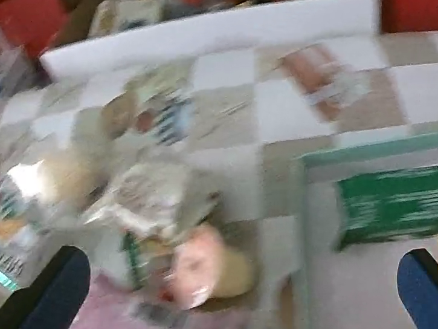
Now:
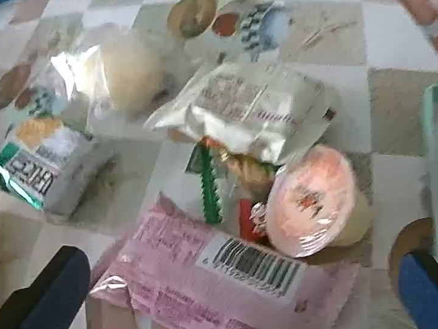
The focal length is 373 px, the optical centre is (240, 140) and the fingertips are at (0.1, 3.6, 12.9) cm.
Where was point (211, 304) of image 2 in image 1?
out of view
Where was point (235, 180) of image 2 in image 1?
[151, 254]
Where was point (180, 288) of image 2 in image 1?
out of view
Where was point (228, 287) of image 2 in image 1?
out of view
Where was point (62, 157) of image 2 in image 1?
[27, 249]
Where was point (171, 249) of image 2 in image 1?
[106, 309]
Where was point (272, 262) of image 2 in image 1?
[171, 313]
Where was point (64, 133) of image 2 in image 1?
[26, 230]
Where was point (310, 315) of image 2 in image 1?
out of view
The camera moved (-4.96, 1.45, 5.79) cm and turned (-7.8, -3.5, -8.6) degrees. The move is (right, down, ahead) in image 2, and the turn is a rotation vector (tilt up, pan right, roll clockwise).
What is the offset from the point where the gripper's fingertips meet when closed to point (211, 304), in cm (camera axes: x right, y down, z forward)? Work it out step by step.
In image 1: out of view, so can't triangulate
Depth by eye ~ 13.0 cm
Right of the camera ~ -1.1 cm
Down from the camera ~ 6.1 cm
Offset = (right, down, depth) - fingertips = (-1.1, 6.1, 13.0) - (0.1, 3.6, 12.9) = (-1.2, 2.5, 0.1) cm
Between the fingers? no
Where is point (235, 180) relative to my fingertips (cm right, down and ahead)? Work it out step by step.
In image 1: (151, 254)
Lens distortion: too large to triangulate
Depth by eye ~ 18.9 cm
Right of the camera = (x - centre x) * depth / focal length = (235 - 240) * 18.9 / 373 = -0.3 cm
Down from the camera = (y - centre y) * depth / focal length = (180 - 140) * 18.9 / 373 = 2.0 cm
Offset = (right, down, depth) - fingertips = (-0.3, 2.0, 18.9) - (0.1, 3.6, 12.9) = (-0.4, -1.6, 6.0) cm
Between the fingers? no
